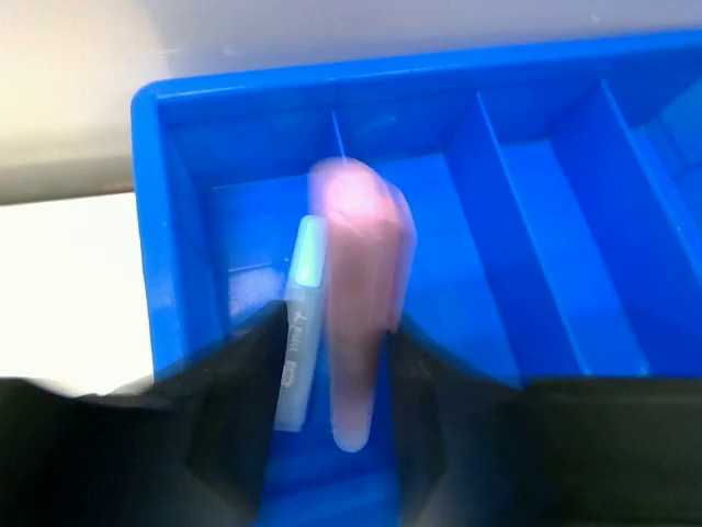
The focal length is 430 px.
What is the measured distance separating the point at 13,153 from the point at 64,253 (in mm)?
63

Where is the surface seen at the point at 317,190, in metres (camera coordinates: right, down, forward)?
(-0.021, -0.048, 0.268)

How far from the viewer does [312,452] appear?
220 mm

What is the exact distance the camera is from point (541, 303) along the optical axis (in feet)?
0.705

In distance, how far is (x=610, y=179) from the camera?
0.257 metres

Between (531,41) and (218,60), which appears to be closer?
(218,60)

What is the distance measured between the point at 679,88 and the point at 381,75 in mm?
217

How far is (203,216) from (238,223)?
0.020 meters

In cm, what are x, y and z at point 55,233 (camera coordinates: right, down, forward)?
(-17.2, -2.0, 24.8)

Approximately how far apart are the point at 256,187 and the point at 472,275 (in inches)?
5.63

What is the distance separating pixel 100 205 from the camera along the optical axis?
0.257m

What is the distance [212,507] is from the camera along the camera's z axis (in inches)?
3.23

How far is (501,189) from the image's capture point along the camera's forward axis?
230mm

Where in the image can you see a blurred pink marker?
(357, 275)

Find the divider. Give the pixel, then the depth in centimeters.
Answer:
(336, 127), 21.7 centimeters

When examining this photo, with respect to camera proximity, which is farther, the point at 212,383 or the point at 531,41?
the point at 531,41

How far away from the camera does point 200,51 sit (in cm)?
20.5

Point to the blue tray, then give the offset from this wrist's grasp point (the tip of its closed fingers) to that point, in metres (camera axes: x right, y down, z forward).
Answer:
[154,219], offset (-0.071, -0.036, 0.019)

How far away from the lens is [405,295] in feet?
0.827
